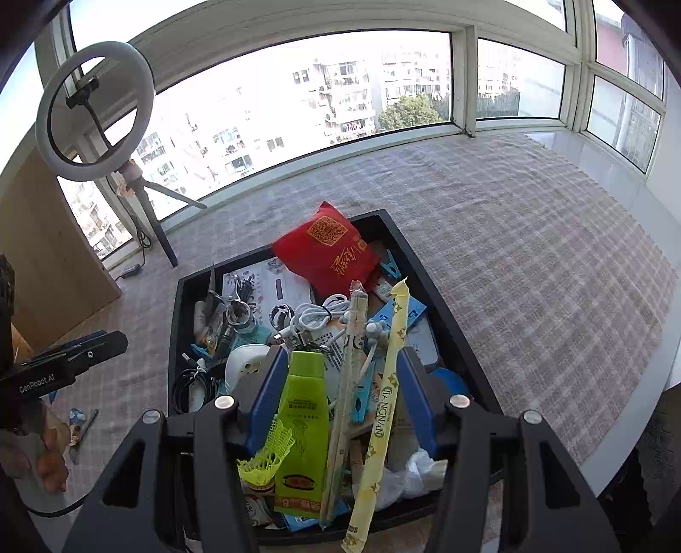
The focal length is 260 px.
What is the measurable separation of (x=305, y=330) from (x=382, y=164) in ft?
1.463

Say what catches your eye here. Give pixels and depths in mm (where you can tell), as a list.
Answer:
- yellow sleeve [383, 408]: 167 mm
- ring light [95, 111]
- black tray [450, 327]: 233 mm

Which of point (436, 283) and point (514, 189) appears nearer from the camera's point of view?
point (436, 283)

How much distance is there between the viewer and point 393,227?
330mm

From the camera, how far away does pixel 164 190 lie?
1.333 ft

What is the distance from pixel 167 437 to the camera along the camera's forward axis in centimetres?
5.7

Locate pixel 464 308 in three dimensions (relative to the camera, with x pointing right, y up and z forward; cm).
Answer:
(14.9, -3.0, 29.4)

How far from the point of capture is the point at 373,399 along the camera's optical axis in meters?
0.205

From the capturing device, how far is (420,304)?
26.8 centimetres

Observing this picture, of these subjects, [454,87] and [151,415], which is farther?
[454,87]

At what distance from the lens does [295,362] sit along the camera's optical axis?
0.196 m

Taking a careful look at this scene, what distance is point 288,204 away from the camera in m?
0.484

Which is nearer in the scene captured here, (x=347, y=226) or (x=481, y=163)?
(x=347, y=226)

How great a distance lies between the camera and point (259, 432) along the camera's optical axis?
0.072m

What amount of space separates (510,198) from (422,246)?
9.38 inches

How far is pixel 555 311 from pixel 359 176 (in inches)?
17.06

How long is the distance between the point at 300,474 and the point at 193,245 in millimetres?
463

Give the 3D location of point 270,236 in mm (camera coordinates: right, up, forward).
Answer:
(-123, 82, 434)
